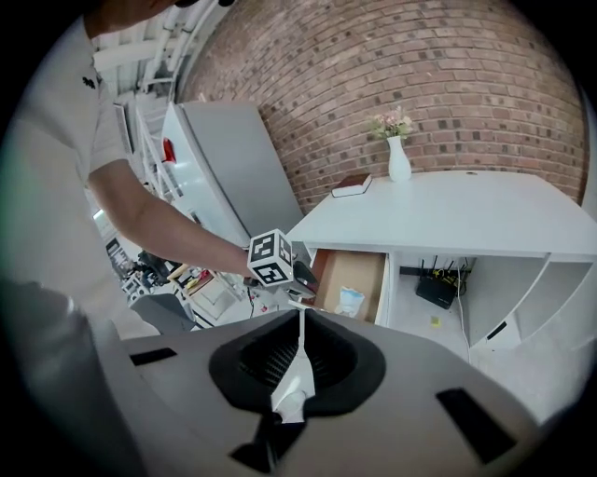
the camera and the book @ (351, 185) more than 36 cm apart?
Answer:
Yes.
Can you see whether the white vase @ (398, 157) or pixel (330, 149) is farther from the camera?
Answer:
Pixel (330, 149).
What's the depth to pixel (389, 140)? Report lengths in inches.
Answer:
19.6 in.
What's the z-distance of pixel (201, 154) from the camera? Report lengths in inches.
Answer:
21.9 in.
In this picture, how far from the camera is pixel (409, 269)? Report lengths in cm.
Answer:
90.9 cm.
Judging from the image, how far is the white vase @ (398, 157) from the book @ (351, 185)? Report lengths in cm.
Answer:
26.2 cm.
